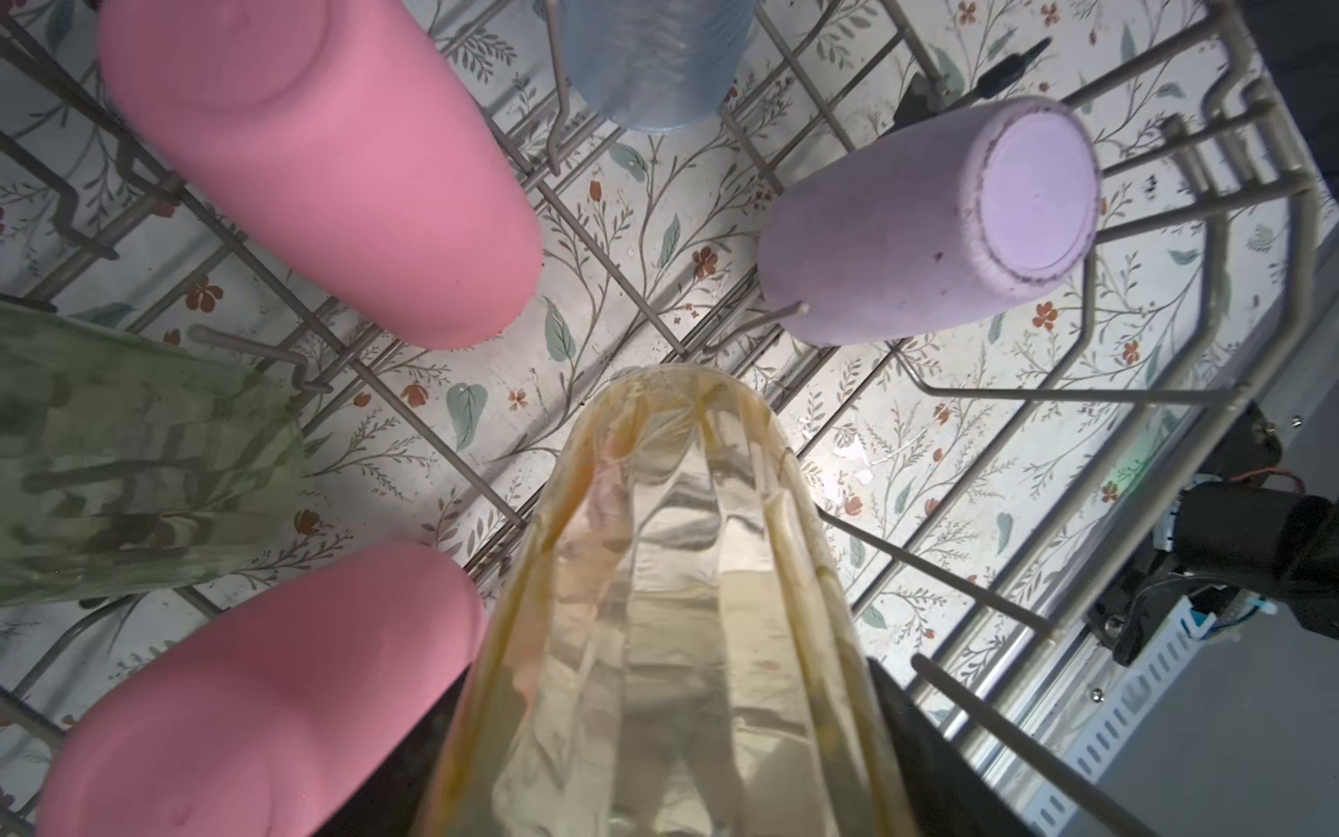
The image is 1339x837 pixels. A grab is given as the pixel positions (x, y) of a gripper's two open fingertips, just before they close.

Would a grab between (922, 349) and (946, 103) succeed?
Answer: Yes

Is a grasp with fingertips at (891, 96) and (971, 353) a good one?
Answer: Yes

